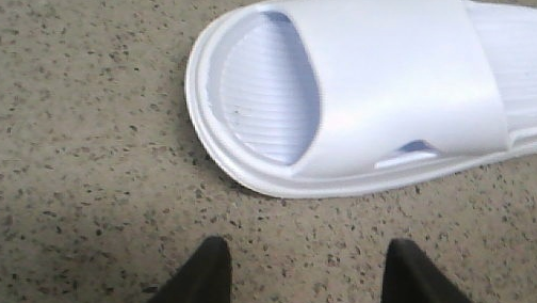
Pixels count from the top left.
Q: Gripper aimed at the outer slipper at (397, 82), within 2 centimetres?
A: No
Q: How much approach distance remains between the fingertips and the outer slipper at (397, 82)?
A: Looks like 0.108 metres.
